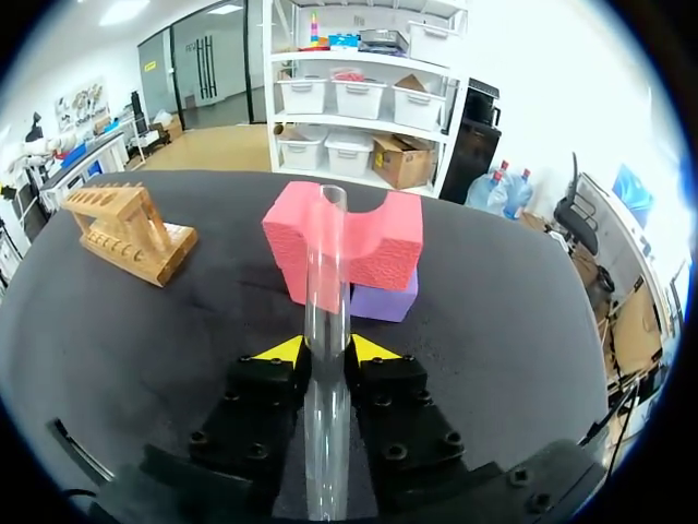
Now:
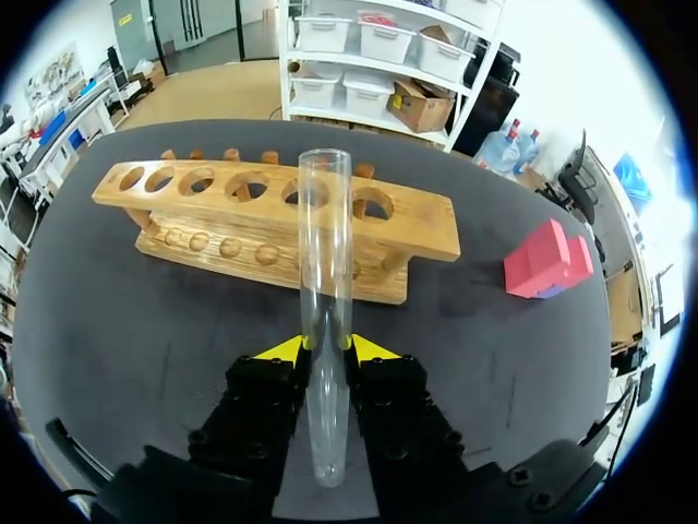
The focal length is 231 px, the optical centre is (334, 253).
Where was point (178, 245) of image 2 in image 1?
[93, 239]
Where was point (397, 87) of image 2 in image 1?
[375, 144]
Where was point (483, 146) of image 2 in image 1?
[469, 195]
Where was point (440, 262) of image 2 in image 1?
[213, 260]
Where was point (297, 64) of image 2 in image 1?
[281, 127]
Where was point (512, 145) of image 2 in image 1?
[497, 187]
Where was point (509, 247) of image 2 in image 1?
hidden
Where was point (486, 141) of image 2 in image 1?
[472, 188]
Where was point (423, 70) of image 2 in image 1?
[397, 122]
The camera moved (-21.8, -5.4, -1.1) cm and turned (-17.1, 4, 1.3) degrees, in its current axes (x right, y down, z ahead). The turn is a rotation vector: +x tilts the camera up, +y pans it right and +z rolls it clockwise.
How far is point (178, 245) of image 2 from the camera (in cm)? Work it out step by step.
Same point in image 1: (93, 239)
Lens distortion: too large to triangulate
Depth ≈ 15.7 cm
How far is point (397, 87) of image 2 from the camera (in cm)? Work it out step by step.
Same point in image 1: (375, 144)
Lens distortion: too large to triangulate
Depth ≈ 112.8 cm
